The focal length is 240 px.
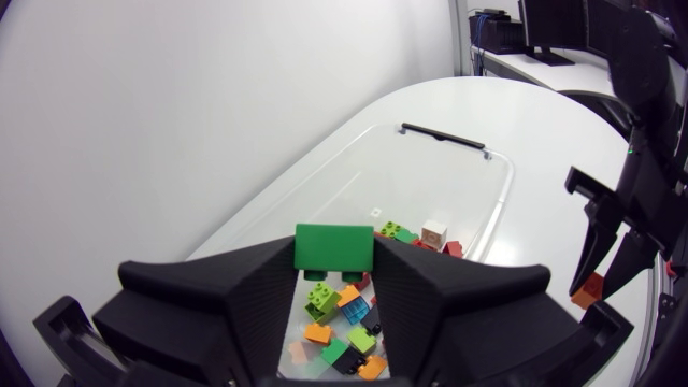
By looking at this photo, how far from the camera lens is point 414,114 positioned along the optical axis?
2.179 feet

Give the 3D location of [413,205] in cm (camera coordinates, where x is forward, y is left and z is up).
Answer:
(34.6, -11.8, -4.5)

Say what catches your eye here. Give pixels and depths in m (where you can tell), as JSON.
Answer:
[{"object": "green brick", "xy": [334, 247], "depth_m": 0.092}, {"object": "clear container", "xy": [499, 204]}]

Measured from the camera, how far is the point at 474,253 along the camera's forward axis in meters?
0.147

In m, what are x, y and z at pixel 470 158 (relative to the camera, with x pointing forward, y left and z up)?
(0.236, -0.148, 0.018)

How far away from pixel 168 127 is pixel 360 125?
497mm

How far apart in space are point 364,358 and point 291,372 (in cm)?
10.5

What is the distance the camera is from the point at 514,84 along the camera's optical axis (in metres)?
0.698

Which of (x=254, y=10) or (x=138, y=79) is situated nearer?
(x=138, y=79)

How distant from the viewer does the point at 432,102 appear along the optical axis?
696 mm

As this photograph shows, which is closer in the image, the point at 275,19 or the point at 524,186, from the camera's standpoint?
the point at 524,186

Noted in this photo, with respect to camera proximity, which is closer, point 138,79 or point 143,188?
point 138,79

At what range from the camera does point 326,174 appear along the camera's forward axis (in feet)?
0.885

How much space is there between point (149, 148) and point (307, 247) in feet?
1.385

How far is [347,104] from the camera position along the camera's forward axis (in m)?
0.720

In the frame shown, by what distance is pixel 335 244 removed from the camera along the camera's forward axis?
9.3 cm

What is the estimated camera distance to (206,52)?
375 millimetres

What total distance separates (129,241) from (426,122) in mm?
762
